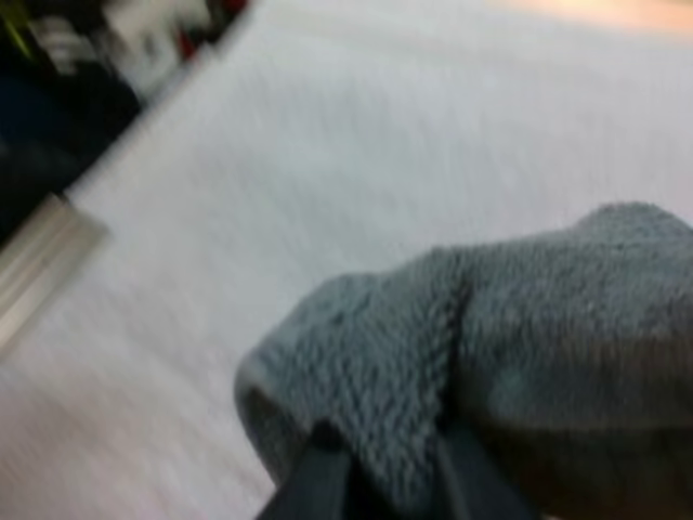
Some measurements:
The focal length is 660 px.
Tell me the depth offset from the spot at pixel (582, 94) to the spot at pixel (323, 46). [mm] A rough figure will do. Answer in JSON.
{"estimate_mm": 105}

need distance the spot at pixel (419, 211) to the spot at pixel (323, 46)
[mm] A rough figure will do. Answer in JSON.
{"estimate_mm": 219}

Where along the depth axis is the spot at pixel (147, 114), counting from the camera? [mm] A rough figure will do. Answer in JSON.
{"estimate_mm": 677}

What's the distance to the spot at pixel (172, 303) from the camera position? [mm] A rough figure will do. Answer in JSON.
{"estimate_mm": 567}

From this vantage point, how far off is the spot at pixel (419, 211)? [mm] A rough figure will do. Answer in JSON.
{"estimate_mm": 542}

What is the distance between the camera and the spot at pixel (443, 233)? [mm] A rough figure will do. Answer in JSON.
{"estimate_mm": 529}

Give the depth of the spot at pixel (214, 495) relative to the camera. [mm] A rough figure will do. Answer in JSON.
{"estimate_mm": 488}

